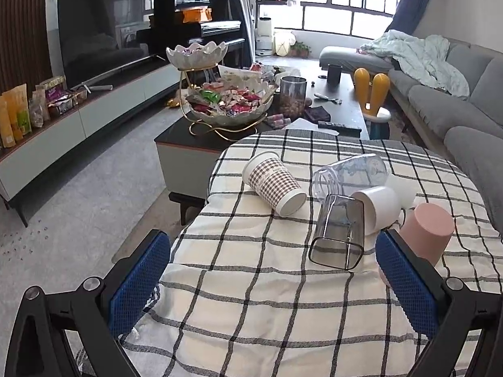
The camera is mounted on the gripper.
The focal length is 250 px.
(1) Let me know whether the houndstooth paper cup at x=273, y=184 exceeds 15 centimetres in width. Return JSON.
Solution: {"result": false}
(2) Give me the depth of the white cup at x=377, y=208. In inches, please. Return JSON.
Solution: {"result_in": 12.8}
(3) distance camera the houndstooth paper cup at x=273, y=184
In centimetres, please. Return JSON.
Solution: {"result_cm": 37.3}
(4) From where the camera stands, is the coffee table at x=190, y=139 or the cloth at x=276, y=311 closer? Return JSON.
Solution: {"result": "cloth"}
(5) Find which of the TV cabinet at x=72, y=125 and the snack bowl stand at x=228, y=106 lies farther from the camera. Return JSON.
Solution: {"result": "TV cabinet"}
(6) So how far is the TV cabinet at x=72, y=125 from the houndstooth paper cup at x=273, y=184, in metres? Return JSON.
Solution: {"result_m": 1.393}
